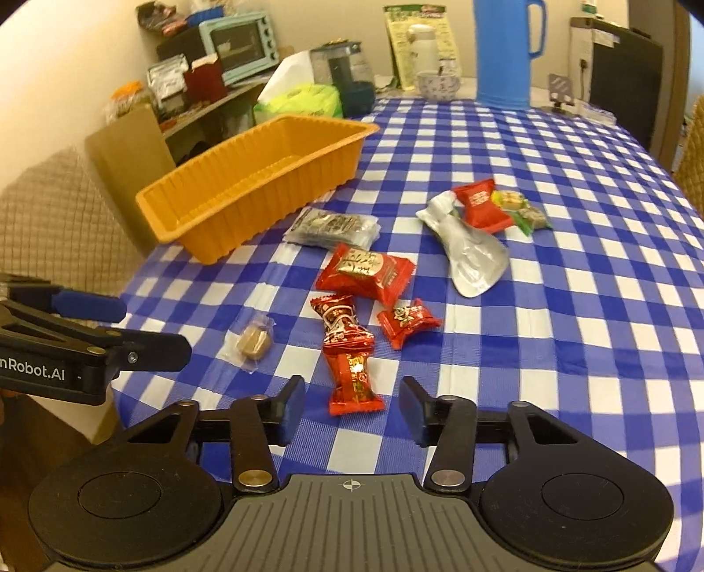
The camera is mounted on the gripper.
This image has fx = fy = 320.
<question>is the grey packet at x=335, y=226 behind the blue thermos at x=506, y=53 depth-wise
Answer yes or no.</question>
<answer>no</answer>
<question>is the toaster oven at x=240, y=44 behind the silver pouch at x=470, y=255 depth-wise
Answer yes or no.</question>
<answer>yes</answer>
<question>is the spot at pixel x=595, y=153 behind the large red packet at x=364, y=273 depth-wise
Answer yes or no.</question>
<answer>yes</answer>
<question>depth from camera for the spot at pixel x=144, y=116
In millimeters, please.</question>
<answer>Somewhere near 645 mm.</answer>
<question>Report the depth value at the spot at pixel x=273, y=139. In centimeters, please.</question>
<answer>Somewhere near 45.7 cm.</answer>
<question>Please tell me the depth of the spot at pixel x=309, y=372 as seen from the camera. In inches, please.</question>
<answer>8.8 in, roughly.</answer>
